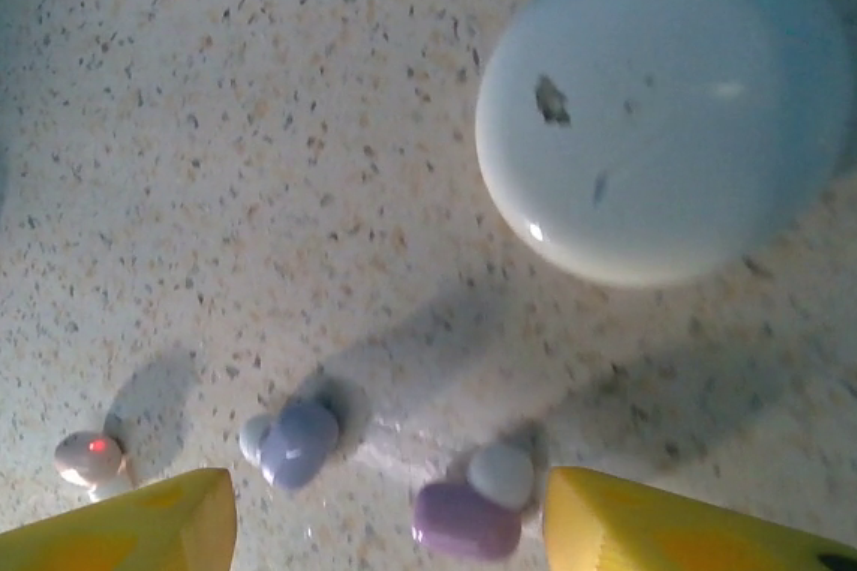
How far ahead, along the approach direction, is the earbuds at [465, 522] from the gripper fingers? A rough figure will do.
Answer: 0.01 meters or so.
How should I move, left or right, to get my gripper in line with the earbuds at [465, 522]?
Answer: Confirmed: right.
